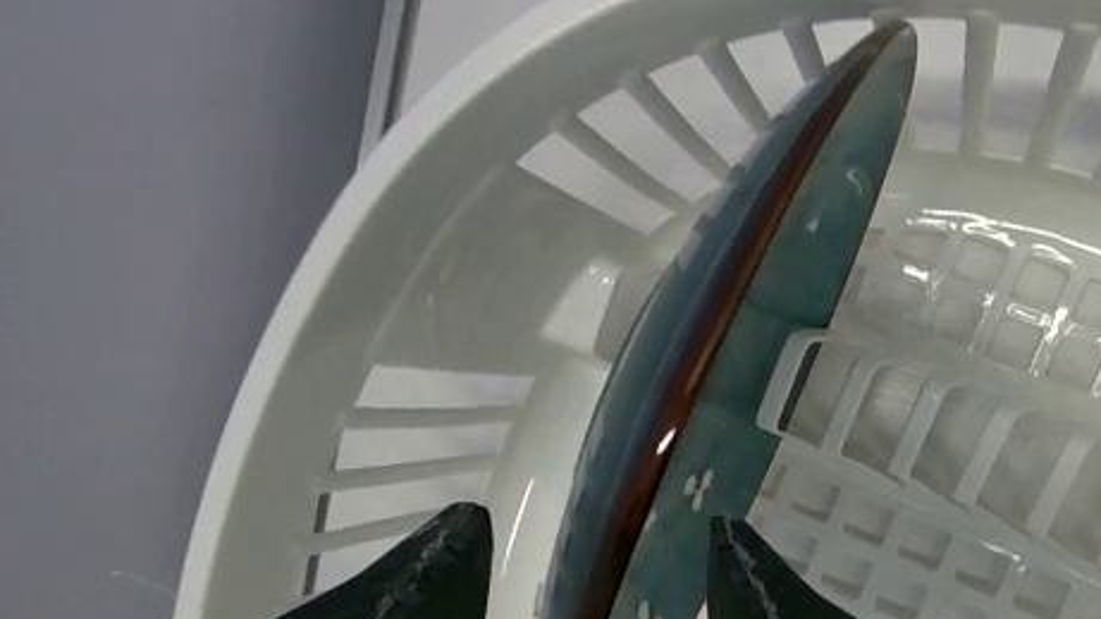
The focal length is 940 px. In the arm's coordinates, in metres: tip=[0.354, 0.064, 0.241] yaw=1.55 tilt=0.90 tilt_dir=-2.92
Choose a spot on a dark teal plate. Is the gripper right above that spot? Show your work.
Dark teal plate: pixel (674, 455)
Going straight down, the gripper lands at: (648, 511)
Offset right in the image ≈ 0.005 m
Offset up in the image ≈ 0.010 m
Image right, in the arm's axes = (cos(yaw), sin(yaw)) = (cos(1.55), sin(1.55)) = (0.021, 1.000)
Image up, in the arm's axes = (-sin(yaw), cos(yaw)) = (-1.000, 0.021)
Move = offset right * image right + offset up * image up = 0.005 * (0.021, 1.000) + 0.010 * (-1.000, 0.021) = (-0.010, 0.005) m
Goal = tip + move = (0.354, 0.064) + (-0.010, 0.005) = (0.344, 0.069) m
Length of the move = sqrt((-0.010)^2 + 0.005^2) = 0.011 m
Lined up (within 0.02 m)? 0.011 < 0.02, so yes
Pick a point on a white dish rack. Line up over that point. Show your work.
White dish rack: pixel (1085, 436)
Going straight down, the gripper lands at: (648, 511)
Offset right in the image ≈ 0.106 m
Offset up in the image ≈ 0.010 m
Image right, in the arm's axes = (cos(yaw), sin(yaw)) = (cos(1.55), sin(1.55)) = (0.021, 1.000)
Image up, in the arm's axes = (-sin(yaw), cos(yaw)) = (-1.000, 0.021)
Move = offset right * image right + offset up * image up = 0.106 * (0.021, 1.000) + 0.010 * (-1.000, 0.021) = (-0.008, 0.106) m
Goal = tip + move = (0.354, 0.064) + (-0.008, 0.106) = (0.346, 0.170) m
Length of the move = sqrt((-0.008)^2 + 0.106^2) = 0.106 m
Lined up to begin with (within 0.02 m)? 0.106 >= 0.02, so no
